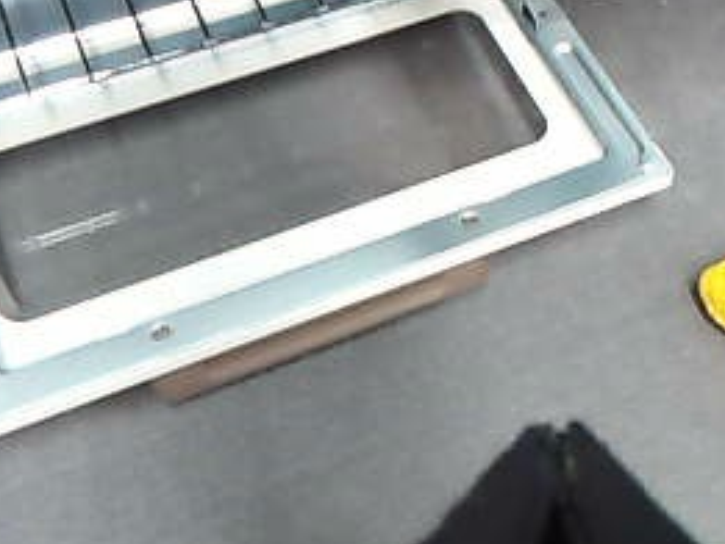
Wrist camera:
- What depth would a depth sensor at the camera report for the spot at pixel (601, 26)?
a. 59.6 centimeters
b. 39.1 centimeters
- a. 59.6 centimeters
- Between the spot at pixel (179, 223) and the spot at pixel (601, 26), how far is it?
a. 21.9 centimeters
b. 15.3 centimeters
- a. 21.9 centimeters
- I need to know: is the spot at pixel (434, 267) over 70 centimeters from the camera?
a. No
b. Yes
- a. No
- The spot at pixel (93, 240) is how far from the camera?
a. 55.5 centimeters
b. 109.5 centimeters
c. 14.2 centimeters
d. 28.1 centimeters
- a. 55.5 centimeters
